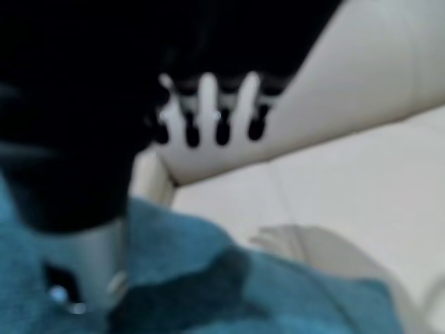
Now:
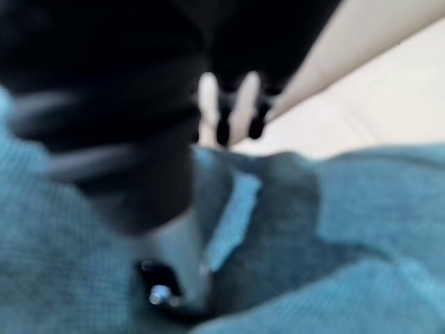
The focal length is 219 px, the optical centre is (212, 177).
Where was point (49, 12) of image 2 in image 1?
on the gripper
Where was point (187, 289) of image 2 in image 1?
moved
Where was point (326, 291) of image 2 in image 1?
out of view
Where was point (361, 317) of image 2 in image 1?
out of view
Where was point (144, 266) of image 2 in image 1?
on the gripper
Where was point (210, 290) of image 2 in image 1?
on the gripper
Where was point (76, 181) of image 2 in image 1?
on the gripper
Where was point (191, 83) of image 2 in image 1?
on the gripper
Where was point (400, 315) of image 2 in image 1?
out of view
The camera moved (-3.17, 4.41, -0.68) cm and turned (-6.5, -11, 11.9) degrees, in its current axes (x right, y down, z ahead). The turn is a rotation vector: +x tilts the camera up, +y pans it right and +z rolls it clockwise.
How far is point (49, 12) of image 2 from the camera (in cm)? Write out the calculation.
Same point in image 1: it moves with the camera, so can't triangulate
Depth by eye ≈ 3.7 cm
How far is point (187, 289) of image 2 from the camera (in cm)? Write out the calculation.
Same point in image 1: it moved, so can't triangulate
Depth by eye ≈ 8.5 cm
